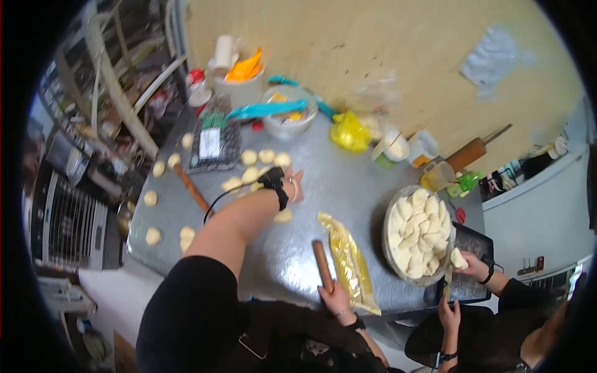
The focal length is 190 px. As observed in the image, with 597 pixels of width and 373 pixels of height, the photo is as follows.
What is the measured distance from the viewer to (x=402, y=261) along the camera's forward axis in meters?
0.611

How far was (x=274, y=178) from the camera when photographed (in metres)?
0.435

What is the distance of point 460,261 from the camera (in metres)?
0.443

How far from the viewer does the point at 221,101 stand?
0.530 metres

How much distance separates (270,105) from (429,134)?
0.742 metres

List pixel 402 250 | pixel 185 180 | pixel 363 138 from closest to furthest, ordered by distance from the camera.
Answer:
1. pixel 185 180
2. pixel 402 250
3. pixel 363 138

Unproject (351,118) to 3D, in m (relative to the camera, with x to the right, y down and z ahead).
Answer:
(0.152, -0.265, 0.702)

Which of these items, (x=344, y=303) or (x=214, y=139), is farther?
(x=214, y=139)

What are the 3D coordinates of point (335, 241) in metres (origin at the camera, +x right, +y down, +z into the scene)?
(0.071, 0.171, 0.576)

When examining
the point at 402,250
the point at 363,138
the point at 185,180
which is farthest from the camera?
the point at 363,138

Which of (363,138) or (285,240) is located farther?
(363,138)

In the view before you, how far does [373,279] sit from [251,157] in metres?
0.606

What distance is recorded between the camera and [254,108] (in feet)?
1.923

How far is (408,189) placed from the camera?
631mm

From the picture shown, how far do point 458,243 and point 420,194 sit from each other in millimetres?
450

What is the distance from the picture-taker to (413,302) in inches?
22.60

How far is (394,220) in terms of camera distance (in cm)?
62.6

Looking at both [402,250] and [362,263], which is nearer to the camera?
[362,263]

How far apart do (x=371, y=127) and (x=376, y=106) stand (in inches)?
4.28

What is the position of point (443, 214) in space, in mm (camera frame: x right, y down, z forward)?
(500, 105, 603)

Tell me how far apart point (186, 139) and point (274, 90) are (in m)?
0.389

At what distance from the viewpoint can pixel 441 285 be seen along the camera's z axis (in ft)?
1.946

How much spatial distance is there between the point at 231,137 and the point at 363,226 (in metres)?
0.553
